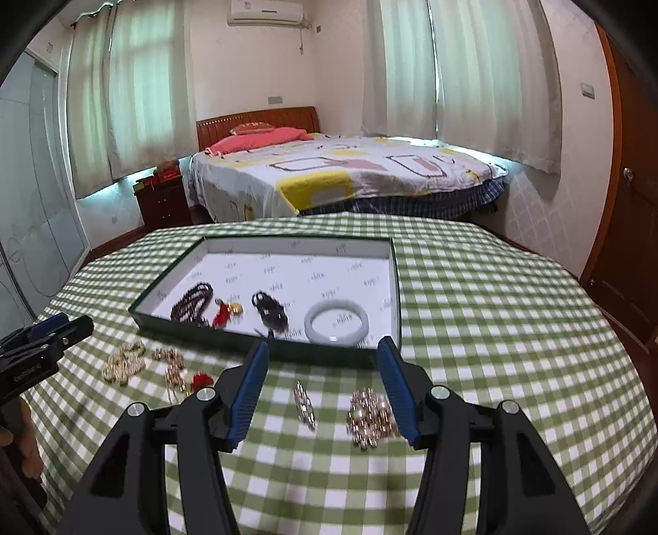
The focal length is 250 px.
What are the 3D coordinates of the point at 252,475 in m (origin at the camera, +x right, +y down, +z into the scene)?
(-0.052, 0.146, 0.145)

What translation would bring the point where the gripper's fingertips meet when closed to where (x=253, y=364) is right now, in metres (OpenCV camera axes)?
(-0.028, -0.004, -0.034)

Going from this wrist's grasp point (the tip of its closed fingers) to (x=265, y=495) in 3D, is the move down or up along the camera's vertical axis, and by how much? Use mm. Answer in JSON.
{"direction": "down", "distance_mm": 119}

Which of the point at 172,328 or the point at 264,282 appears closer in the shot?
the point at 172,328

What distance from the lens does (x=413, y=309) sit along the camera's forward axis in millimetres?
287

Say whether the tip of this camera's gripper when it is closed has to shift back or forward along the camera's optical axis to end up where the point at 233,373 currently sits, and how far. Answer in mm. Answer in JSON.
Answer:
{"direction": "back", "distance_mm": 42}

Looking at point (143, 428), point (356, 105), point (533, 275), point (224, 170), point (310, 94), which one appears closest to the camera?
point (143, 428)

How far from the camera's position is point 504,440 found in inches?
1.68

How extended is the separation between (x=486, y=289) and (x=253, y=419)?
337 millimetres

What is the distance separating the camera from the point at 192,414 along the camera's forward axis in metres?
0.063

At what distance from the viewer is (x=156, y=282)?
315mm

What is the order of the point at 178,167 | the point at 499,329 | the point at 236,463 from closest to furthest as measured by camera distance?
the point at 236,463, the point at 499,329, the point at 178,167

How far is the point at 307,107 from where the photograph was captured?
2.420 metres

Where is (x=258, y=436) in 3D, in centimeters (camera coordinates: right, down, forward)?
(-5.2, 12.6, 17.4)

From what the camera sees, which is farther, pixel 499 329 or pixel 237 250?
pixel 237 250

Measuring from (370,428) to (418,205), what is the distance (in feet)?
2.791

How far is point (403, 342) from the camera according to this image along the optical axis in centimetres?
24.8

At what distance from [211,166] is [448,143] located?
5.021ft

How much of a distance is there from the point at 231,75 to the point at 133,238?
77.31 inches

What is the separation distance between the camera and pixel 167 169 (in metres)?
1.762

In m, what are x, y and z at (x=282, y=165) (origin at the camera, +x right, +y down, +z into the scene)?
(-0.132, -0.403, 0.795)

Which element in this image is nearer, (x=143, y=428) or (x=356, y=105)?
(x=143, y=428)

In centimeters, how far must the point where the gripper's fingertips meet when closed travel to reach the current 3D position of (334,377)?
10.5

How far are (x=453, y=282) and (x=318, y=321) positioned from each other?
7.94 inches

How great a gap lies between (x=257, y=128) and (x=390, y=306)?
229.6cm

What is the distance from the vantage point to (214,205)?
4.324ft

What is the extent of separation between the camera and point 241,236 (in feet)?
1.354
